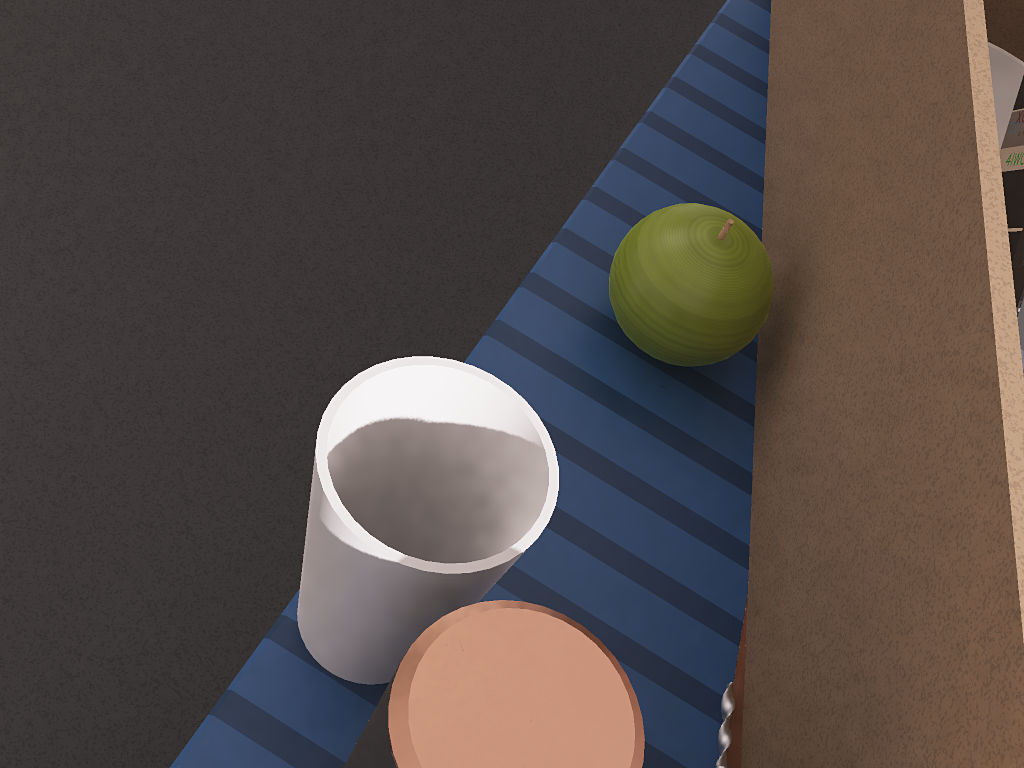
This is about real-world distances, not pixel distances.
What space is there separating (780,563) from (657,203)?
198 millimetres

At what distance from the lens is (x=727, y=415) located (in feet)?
1.84

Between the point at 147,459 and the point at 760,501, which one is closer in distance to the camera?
the point at 760,501

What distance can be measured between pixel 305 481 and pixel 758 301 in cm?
102.5

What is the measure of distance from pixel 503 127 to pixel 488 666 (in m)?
1.60

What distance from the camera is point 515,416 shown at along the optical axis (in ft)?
1.31

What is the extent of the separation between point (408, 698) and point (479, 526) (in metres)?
0.11

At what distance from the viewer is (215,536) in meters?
1.43

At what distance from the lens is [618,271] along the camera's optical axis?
53.8 centimetres

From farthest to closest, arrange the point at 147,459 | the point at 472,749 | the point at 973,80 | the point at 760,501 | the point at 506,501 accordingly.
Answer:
the point at 147,459
the point at 760,501
the point at 973,80
the point at 506,501
the point at 472,749

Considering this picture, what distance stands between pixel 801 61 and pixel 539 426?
32.2cm

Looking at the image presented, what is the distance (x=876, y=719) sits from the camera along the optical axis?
0.39 metres

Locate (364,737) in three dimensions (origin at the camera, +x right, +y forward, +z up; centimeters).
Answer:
(-3.9, 35.8, -9.4)

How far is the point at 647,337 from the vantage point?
0.54 m

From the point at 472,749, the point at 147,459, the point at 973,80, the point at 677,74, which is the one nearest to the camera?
the point at 472,749

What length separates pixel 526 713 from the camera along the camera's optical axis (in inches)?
13.03

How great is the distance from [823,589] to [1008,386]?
107 mm

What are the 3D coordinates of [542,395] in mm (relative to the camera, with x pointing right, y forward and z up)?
(12, 539, -5)

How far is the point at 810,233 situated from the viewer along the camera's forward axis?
55.8 cm

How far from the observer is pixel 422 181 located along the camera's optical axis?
5.854ft

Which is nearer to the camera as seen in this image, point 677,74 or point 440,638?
point 440,638

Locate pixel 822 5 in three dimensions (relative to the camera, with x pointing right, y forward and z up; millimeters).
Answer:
(145, 630, 177)
